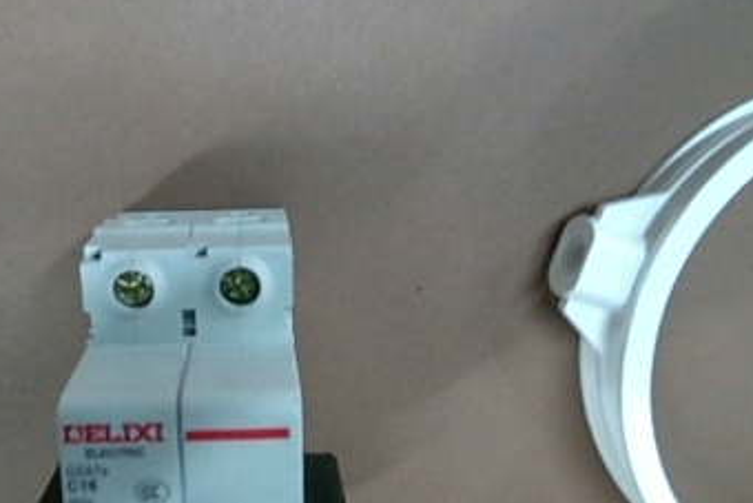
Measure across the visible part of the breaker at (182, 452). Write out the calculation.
Real span ≈ 3.6 cm
Opposite edges: (59, 457), (303, 449)
Apparent span = √((303 − 59)² + (457 − 449)²) = 244 px
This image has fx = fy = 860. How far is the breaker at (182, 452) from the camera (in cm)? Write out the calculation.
Depth = focal length × real span ÷ apparent span = 860 × 3.6 ÷ 244 = 12.7 cm
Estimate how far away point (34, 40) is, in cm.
17.6
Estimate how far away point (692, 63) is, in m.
0.18
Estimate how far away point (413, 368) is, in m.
0.19
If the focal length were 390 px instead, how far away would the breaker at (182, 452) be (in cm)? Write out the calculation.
Depth = focal length × real span ÷ apparent span = 390 × 3.6 ÷ 244 = 5.8 cm
